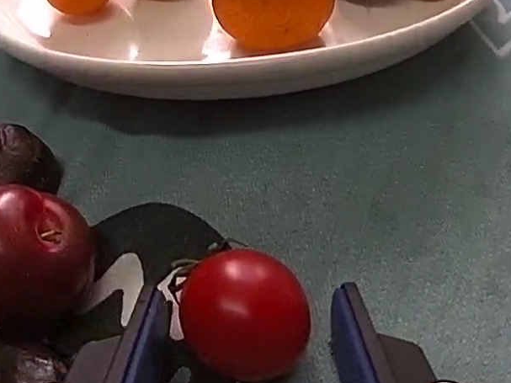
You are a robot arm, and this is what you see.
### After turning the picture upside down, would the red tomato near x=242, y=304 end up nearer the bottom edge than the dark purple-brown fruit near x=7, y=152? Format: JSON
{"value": "no"}

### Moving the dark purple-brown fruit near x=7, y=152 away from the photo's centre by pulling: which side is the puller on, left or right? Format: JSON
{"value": "left"}

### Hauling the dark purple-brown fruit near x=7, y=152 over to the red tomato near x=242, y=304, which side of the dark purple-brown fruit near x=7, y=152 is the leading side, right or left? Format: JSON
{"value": "right"}

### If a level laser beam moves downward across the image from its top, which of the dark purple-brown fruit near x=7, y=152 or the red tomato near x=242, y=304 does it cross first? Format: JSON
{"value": "the dark purple-brown fruit"}

